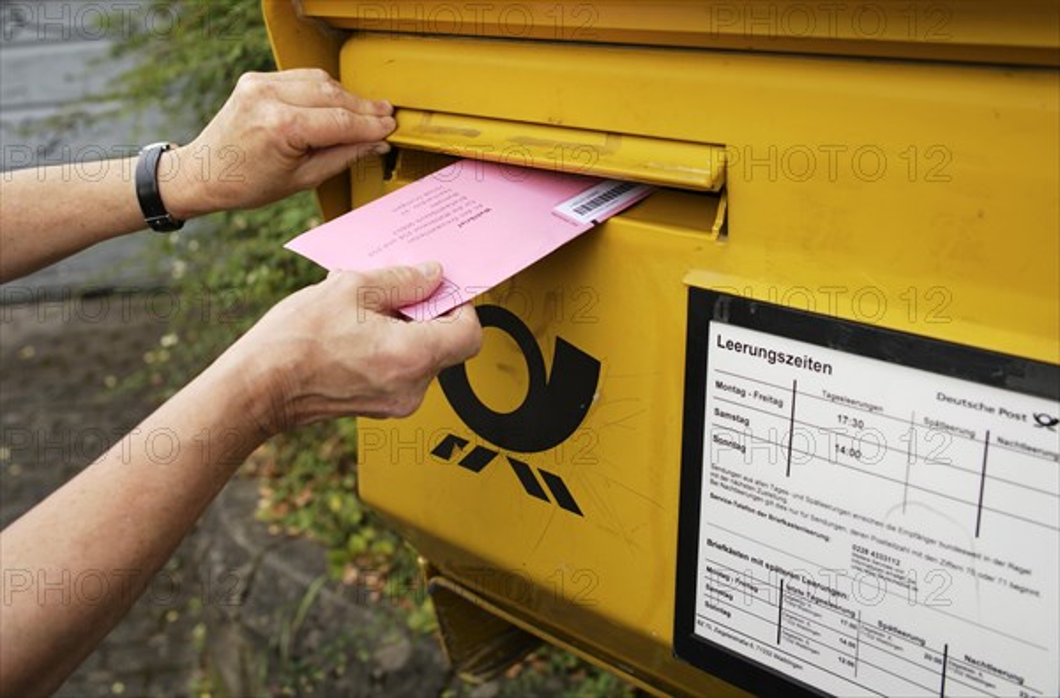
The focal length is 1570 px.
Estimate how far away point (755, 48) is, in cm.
68.9
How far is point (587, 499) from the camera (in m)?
0.805
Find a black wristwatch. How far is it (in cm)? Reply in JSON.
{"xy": [152, 189], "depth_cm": 95.5}
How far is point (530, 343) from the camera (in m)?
0.815
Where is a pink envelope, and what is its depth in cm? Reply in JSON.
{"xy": [467, 227], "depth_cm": 78.0}
